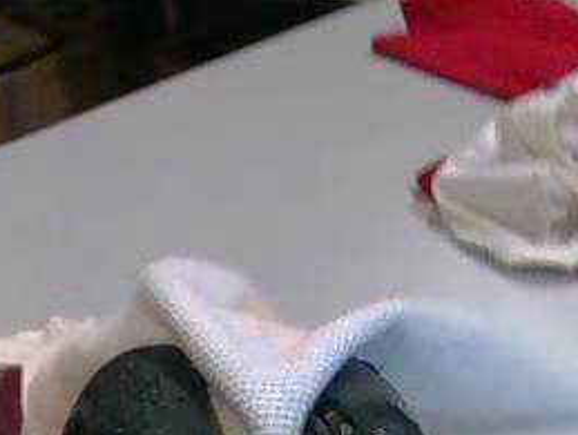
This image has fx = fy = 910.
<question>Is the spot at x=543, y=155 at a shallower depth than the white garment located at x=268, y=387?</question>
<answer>No</answer>
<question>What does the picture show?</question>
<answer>Two dark gripper fingers are at a piece of white fabric on a grey table, with red and off-white cloth items farther back.</answer>
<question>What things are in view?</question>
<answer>White fabric, red cloth, dark gripper fingers, grey table</answer>
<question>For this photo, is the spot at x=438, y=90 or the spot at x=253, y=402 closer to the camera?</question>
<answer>The spot at x=253, y=402</answer>
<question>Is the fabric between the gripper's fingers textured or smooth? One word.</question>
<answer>Textured</answer>
